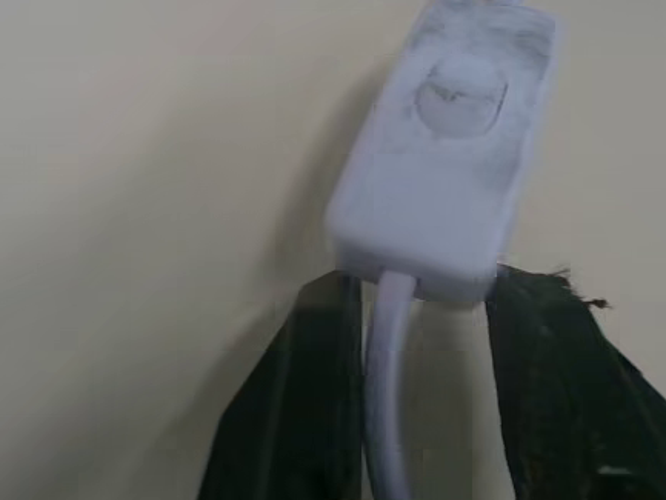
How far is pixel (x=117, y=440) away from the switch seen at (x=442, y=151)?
6.5 cm.
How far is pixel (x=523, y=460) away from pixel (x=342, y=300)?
3.0 cm.
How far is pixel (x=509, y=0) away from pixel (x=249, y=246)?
9.8 cm.
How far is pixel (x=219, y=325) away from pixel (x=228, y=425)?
3.9 cm.
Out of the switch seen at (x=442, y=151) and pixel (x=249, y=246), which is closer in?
The switch seen at (x=442, y=151).
